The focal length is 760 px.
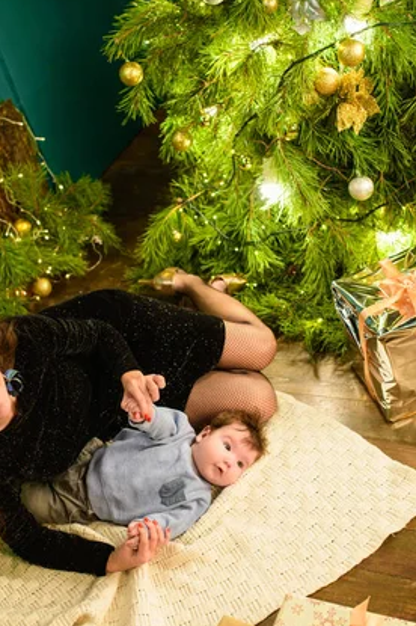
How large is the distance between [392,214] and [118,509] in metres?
1.13

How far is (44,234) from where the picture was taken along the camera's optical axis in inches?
121

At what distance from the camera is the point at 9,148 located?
3.09 m

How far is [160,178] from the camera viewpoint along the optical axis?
11.7 ft

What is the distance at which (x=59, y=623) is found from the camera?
1.71 meters

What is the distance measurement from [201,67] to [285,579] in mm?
1409

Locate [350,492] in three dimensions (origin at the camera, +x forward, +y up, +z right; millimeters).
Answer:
(1864, -437, 346)

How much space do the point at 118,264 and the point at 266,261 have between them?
33.4 inches

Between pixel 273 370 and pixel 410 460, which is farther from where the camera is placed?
pixel 273 370

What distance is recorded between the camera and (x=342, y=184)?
2.25 metres

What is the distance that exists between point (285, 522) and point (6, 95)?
87.3 inches

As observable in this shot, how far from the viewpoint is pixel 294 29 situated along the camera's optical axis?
79.2 inches

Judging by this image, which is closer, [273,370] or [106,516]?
[106,516]

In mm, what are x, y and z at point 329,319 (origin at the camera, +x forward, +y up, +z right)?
(2345, -19, 369)

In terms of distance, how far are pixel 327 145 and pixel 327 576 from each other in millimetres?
1145

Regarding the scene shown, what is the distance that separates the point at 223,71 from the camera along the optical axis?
215cm

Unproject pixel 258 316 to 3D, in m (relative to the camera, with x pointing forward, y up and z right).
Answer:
(2.45, -0.01, 0.16)

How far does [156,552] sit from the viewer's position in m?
1.80

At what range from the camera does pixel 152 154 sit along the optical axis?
12.5ft

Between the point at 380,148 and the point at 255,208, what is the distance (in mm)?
389
